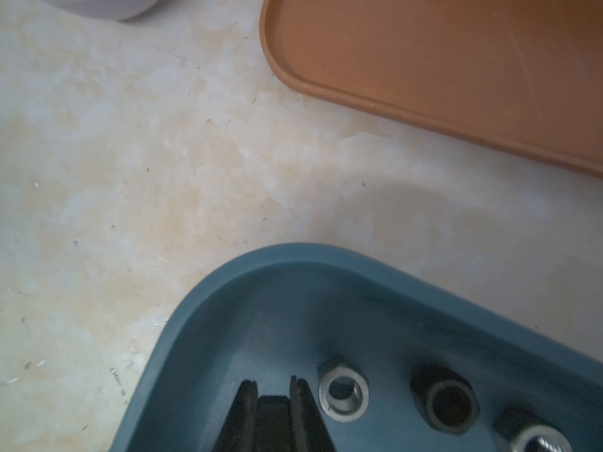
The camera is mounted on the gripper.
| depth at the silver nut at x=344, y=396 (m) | 0.129 |
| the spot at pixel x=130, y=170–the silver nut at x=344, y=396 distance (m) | 0.168 |
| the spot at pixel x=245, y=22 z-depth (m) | 0.151 |
